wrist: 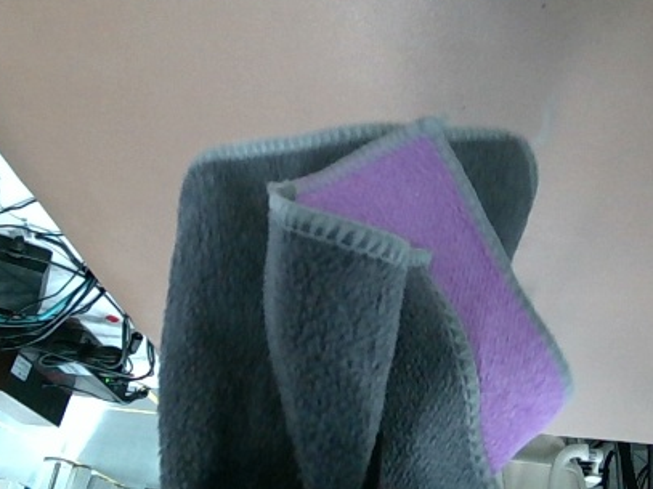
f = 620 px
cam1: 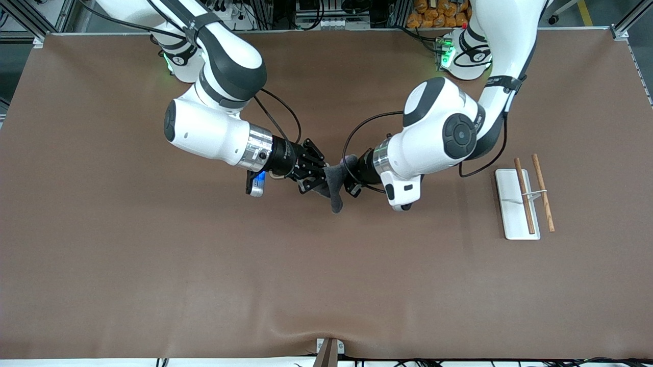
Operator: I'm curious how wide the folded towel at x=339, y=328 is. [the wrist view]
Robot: 0.102m
